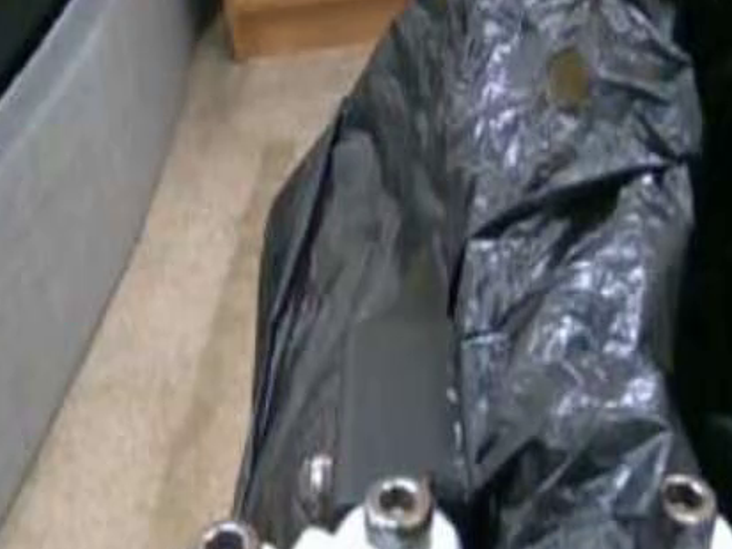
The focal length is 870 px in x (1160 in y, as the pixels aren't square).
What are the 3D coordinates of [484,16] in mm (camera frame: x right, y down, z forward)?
(18, -29, 127)

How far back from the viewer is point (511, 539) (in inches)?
3.65

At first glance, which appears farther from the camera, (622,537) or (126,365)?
(126,365)

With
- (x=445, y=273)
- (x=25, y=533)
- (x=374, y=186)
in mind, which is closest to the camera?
(x=445, y=273)

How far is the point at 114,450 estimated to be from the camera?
742 mm

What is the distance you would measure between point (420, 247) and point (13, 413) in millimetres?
667

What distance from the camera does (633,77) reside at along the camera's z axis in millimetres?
117

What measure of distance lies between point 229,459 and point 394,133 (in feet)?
1.935

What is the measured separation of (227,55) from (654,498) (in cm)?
119.2

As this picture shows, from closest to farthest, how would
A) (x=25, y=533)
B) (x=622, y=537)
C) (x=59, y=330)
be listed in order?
(x=622, y=537)
(x=25, y=533)
(x=59, y=330)

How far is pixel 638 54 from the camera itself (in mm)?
118

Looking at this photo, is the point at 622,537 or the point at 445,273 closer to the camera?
the point at 622,537

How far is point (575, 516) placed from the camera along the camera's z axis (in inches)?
3.61

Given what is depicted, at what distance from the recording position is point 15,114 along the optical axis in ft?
2.530

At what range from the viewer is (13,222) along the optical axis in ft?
2.412

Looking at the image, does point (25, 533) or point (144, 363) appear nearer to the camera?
point (25, 533)

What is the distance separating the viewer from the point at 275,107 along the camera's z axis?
44.14 inches

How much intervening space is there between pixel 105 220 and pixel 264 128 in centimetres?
26.1

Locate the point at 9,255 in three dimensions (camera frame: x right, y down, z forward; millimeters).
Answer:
(-296, -12, 728)

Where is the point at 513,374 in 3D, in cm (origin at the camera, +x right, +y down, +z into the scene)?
(1.7, 0.9, 10.1)

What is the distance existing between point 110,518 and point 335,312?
601 mm

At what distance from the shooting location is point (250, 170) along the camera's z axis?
102.3 cm

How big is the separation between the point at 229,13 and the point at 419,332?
45.19 inches
